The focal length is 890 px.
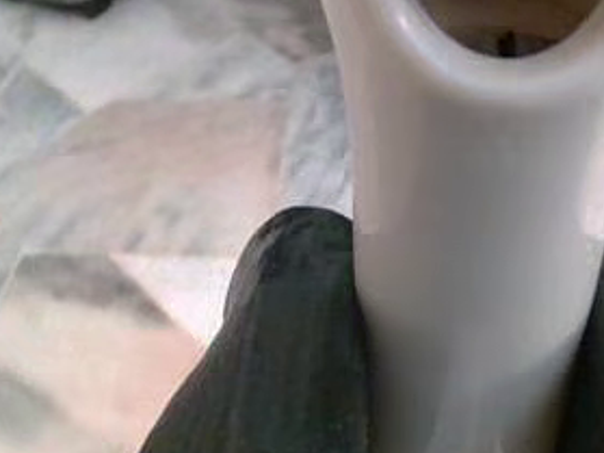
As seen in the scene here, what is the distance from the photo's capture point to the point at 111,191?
46.36 inches

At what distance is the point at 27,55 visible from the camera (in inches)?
54.51

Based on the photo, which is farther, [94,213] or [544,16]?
[94,213]

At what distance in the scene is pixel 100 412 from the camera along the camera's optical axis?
0.956 meters

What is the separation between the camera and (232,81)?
132.0cm

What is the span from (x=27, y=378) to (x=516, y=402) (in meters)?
0.977

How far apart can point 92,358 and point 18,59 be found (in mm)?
585

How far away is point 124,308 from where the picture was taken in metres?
1.046

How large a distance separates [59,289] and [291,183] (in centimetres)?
31.5

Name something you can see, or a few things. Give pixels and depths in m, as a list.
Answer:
- broom handle (522, 5): 0.061 m

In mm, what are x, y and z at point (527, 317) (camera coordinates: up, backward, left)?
(-7, -70, -18)

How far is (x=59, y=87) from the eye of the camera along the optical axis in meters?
1.327

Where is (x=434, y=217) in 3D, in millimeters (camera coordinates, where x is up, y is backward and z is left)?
(1, -65, -10)

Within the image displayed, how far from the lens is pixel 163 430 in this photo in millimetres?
72

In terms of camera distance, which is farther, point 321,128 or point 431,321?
point 321,128

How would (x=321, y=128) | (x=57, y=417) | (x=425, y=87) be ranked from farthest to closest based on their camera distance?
(x=321, y=128), (x=57, y=417), (x=425, y=87)

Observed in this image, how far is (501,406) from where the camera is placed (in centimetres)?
7.7
